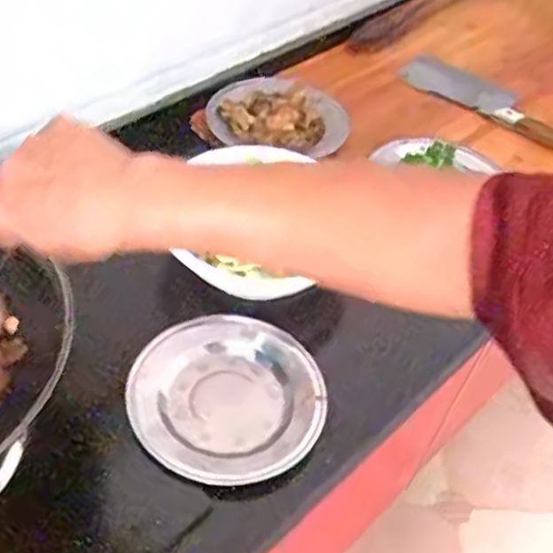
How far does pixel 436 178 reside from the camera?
38.1 cm

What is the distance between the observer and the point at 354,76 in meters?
1.31

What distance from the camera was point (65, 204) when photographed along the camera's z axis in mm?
401

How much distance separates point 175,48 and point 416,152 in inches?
47.58

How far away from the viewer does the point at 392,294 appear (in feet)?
1.29

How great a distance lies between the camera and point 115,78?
7.068 feet

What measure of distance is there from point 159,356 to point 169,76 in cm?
103.0

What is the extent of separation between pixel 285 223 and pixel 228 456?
0.39 metres

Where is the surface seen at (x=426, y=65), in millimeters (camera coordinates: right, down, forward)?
(271, -383, 1308)

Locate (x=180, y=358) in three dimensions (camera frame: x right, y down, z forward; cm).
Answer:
(-10.6, 9.2, 78.6)

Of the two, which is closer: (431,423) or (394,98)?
(394,98)

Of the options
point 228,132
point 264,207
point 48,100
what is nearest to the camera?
point 264,207

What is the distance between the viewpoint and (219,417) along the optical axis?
2.476 ft

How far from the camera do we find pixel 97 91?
7.063ft

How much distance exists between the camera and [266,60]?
1343 mm

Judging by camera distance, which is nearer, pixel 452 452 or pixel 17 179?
pixel 17 179

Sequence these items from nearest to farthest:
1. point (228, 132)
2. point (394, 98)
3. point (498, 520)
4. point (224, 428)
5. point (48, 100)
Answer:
point (224, 428), point (228, 132), point (394, 98), point (498, 520), point (48, 100)

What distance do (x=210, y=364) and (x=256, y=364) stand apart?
0.172 ft

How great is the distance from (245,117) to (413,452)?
2.877 ft

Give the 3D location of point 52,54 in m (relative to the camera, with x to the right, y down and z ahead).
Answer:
(-0.650, -0.642, 2.061)

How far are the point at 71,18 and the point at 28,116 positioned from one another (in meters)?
0.32

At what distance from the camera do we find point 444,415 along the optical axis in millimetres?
1587

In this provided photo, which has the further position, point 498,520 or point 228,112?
point 498,520
